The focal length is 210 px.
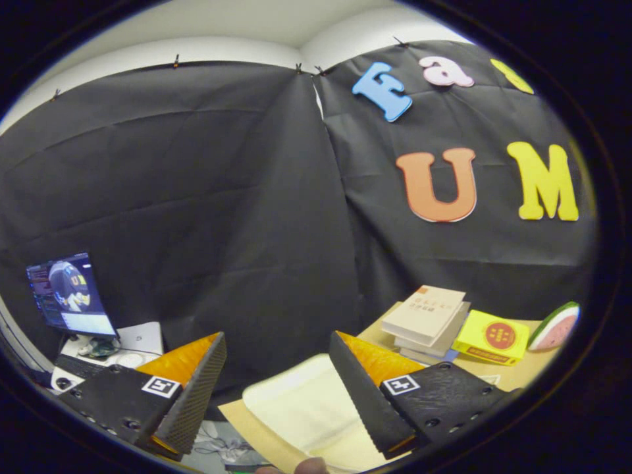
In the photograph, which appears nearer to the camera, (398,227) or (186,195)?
(186,195)

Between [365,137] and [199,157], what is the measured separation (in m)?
0.730

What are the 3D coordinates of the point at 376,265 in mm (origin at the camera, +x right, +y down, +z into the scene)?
(299, 158, 1008)

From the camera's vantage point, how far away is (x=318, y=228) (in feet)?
3.116

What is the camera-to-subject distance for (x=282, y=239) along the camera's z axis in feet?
2.897

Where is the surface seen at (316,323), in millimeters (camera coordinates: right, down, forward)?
(15, 503, 1000)

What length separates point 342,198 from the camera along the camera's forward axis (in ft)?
3.258

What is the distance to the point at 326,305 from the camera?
1.012 metres

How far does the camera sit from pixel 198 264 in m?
0.744

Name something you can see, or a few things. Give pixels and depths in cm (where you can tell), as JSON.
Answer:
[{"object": "cream-coloured flat panel", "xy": [304, 409]}, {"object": "monitor", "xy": [70, 293]}, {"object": "person", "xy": [312, 466]}, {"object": "white paper sheet", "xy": [141, 337], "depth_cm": 54.8}, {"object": "yellow box", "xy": [492, 337]}, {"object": "black cloth wall", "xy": [225, 216], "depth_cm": 76.9}]

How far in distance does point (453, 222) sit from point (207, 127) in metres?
1.047

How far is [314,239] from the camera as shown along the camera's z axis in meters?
0.946

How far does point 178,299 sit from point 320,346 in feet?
2.602

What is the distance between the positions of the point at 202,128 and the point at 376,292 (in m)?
1.176

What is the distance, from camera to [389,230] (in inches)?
35.84

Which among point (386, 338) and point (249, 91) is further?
point (249, 91)

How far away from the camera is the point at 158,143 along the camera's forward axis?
0.553 m

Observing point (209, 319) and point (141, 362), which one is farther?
point (209, 319)
